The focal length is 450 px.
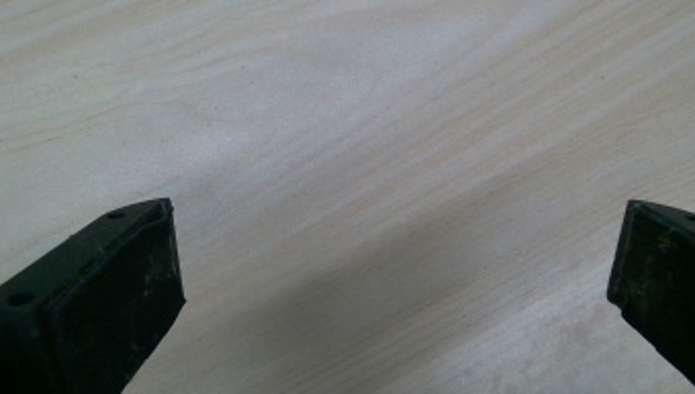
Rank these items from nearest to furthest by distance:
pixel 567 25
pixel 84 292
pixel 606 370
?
pixel 84 292 → pixel 606 370 → pixel 567 25

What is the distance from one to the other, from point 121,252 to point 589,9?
165 mm

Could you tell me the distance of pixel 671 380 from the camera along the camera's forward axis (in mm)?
132

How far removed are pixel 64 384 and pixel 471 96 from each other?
0.430ft

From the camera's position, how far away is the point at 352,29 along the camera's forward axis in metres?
0.15

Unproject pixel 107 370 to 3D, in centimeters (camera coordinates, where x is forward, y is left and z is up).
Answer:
(7.0, 3.8, -2.7)

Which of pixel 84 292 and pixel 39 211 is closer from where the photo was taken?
pixel 84 292

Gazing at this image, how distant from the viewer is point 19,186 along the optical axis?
135mm

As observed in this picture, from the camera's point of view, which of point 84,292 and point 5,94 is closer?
point 84,292

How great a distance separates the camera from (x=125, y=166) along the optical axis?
13.8 cm

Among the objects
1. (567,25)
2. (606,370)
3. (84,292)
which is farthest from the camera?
(567,25)

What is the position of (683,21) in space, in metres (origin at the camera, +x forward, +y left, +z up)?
(0.156, -0.120, 0.063)

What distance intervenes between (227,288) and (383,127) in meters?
0.07

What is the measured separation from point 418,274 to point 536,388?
5.0 cm

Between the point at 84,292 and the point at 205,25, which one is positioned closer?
the point at 84,292

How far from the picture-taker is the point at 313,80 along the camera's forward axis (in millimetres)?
145

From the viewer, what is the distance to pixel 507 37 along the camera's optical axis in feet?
0.50

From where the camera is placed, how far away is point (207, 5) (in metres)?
0.15

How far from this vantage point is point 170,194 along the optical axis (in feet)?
0.45

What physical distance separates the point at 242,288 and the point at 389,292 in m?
0.04

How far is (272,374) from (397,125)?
3.36 inches

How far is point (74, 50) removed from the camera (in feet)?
0.47

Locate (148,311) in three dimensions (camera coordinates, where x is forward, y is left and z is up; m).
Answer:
(0.081, 0.036, -0.021)
